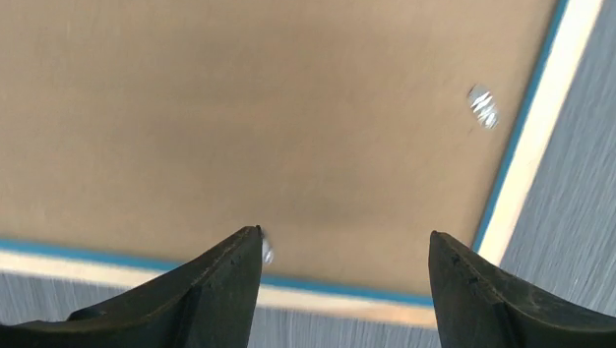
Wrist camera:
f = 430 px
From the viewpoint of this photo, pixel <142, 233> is 25 centimetres away.
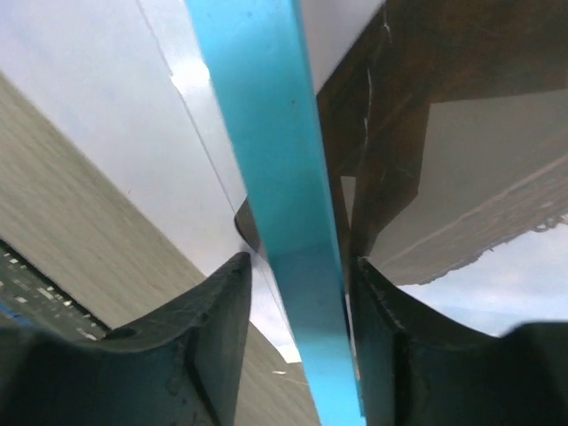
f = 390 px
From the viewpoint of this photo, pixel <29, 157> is 17 centimetres away.
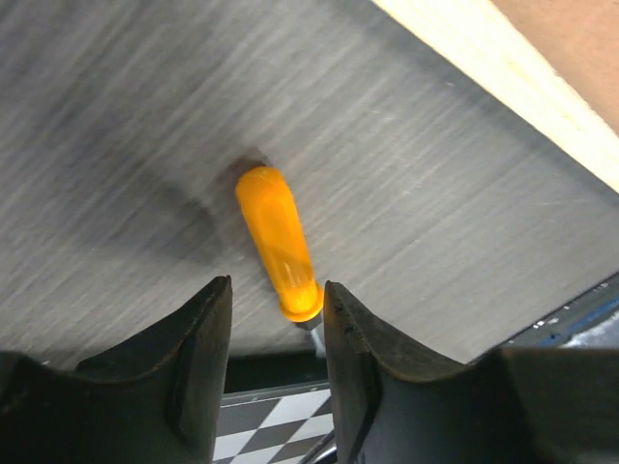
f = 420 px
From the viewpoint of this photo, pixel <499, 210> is 21 centimetres away.
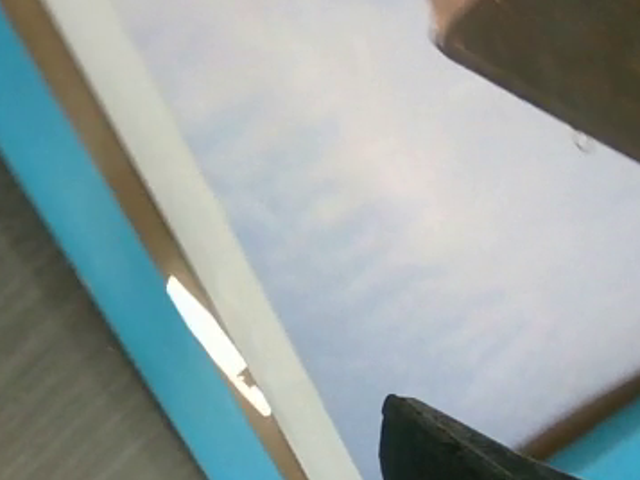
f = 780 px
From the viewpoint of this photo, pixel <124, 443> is 25 centimetres away.
